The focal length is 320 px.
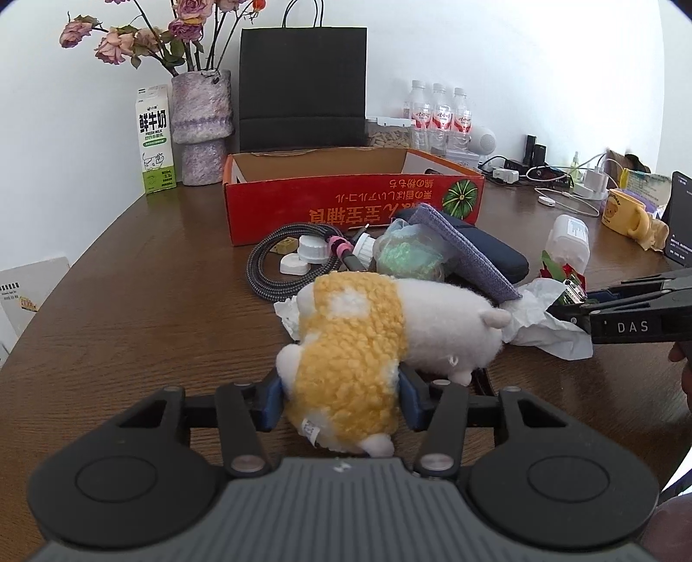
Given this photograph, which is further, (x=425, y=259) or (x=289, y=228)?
(x=289, y=228)

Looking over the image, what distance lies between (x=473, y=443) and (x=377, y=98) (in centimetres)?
75.9

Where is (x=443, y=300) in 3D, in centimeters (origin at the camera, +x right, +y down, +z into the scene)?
(5.2, 0.5, 16.0)

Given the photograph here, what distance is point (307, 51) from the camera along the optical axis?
1.659 feet

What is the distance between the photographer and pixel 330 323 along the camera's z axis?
0.461 feet

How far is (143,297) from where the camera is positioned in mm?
256

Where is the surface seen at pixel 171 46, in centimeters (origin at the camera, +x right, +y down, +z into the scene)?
(-33.7, -47.5, 42.8)

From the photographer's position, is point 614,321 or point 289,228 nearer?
point 614,321

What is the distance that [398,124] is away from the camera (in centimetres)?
61.4

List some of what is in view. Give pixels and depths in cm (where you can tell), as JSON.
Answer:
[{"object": "coiled cable", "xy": [268, 267]}, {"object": "wooden table", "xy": [152, 302], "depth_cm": 25.0}, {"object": "yellow mug", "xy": [623, 211]}, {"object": "red open cardboard box", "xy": [346, 202], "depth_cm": 34.8}, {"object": "vase", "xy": [201, 125], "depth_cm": 51.9}]

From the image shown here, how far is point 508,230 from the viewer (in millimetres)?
419

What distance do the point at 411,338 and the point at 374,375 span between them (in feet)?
0.125

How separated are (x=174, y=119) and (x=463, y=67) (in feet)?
2.351

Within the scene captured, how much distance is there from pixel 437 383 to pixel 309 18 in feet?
2.562

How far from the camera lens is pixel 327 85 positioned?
0.547 metres

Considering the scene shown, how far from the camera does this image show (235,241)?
1.104ft

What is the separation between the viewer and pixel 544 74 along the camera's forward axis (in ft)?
2.272

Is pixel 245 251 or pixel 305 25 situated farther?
pixel 305 25
